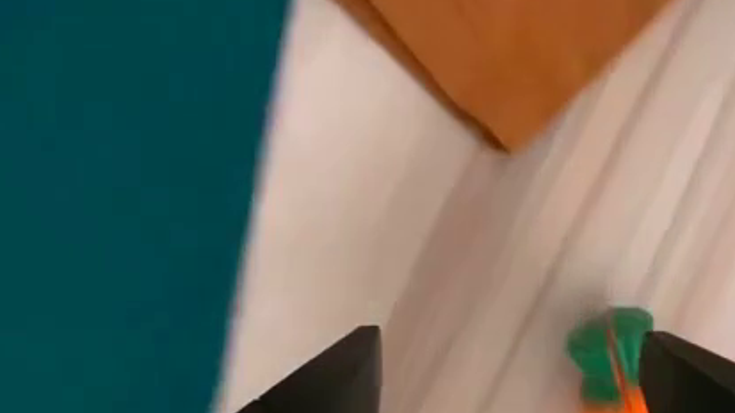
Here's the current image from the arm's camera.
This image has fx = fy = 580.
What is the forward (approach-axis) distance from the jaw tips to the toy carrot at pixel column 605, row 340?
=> Estimated 3.4 in.
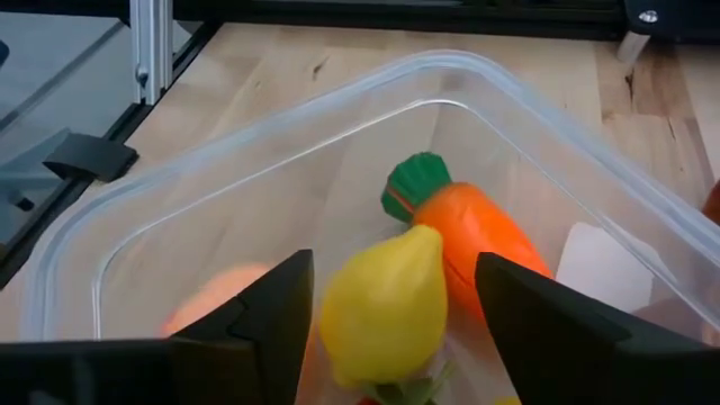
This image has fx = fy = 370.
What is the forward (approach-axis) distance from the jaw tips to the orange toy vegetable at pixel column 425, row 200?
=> Estimated 1.6 in.
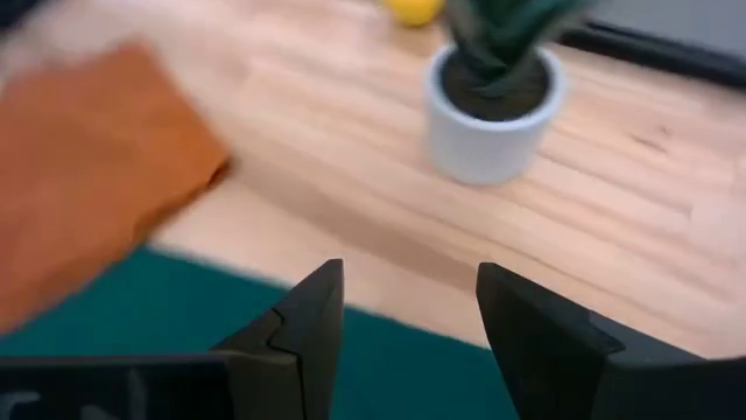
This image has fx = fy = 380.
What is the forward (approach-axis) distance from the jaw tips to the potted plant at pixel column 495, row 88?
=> Estimated 6.5 in.
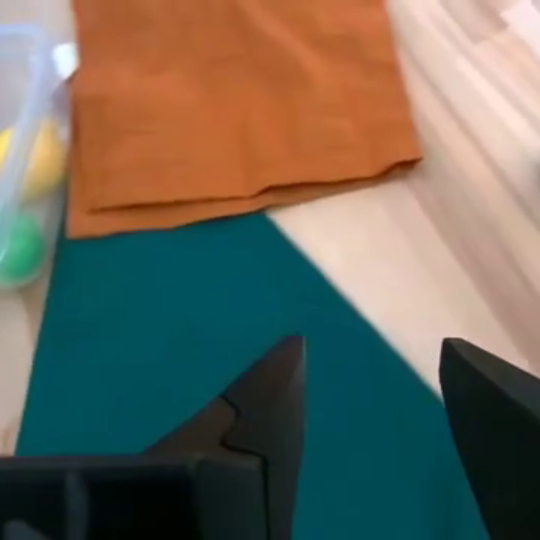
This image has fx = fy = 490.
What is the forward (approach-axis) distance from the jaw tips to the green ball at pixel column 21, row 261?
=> Estimated 7.4 in.
